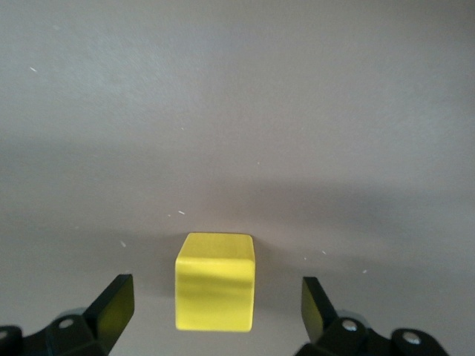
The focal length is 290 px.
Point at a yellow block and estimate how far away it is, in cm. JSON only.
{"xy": [214, 282], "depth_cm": 17.7}
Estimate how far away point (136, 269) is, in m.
0.230
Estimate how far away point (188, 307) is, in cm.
17.9
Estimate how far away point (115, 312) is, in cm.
12.7
